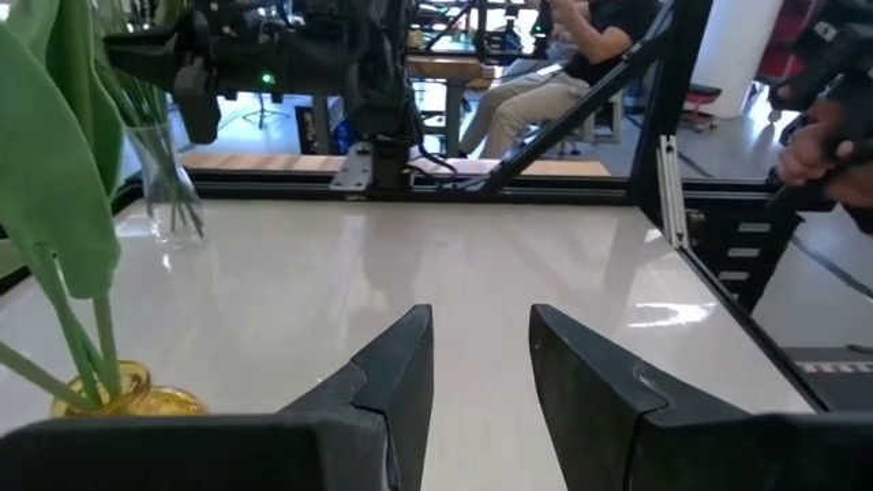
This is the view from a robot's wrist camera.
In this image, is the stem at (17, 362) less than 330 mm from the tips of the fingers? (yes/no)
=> Yes
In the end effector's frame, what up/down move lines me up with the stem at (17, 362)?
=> 33 mm down
